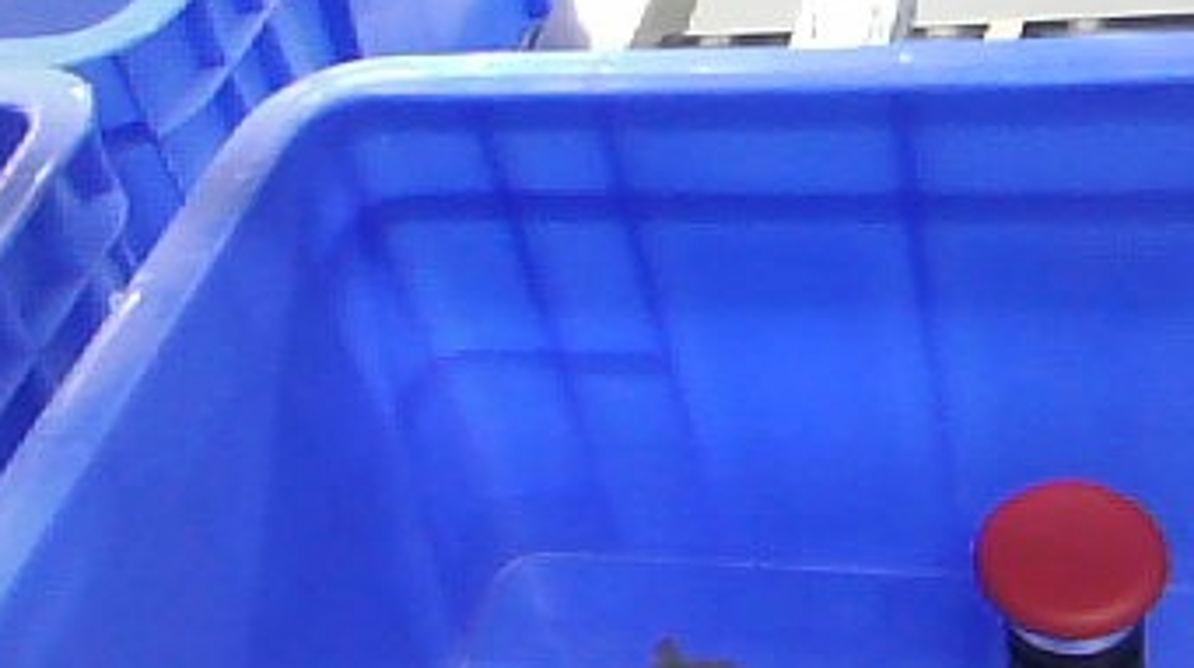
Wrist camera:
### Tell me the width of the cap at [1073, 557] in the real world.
3.8 cm

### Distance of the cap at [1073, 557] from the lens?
35.5 cm

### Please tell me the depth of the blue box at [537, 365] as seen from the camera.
43.1 cm

